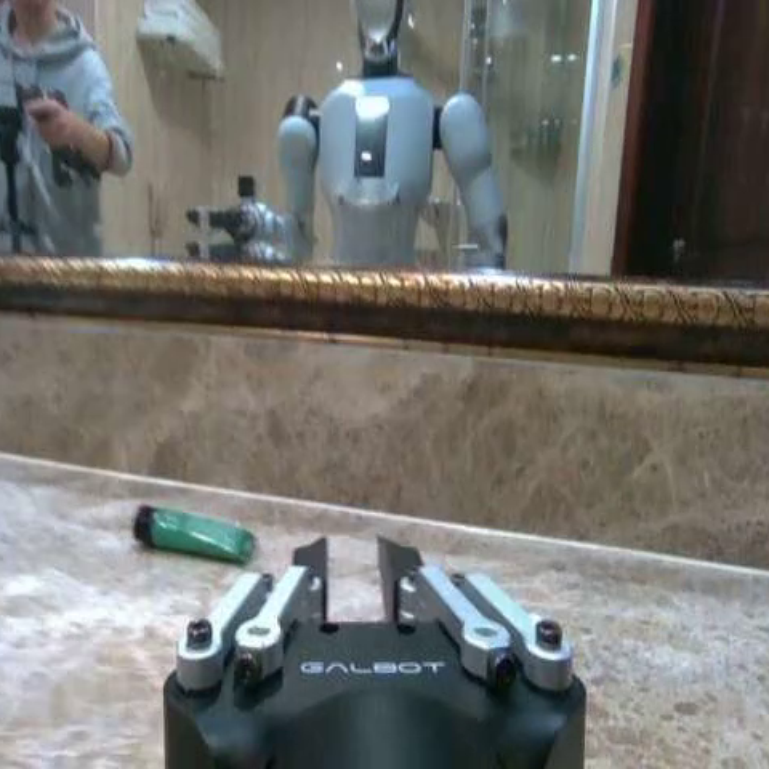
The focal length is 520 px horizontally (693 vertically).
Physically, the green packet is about 4 inches in length.
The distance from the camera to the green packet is 17 inches.
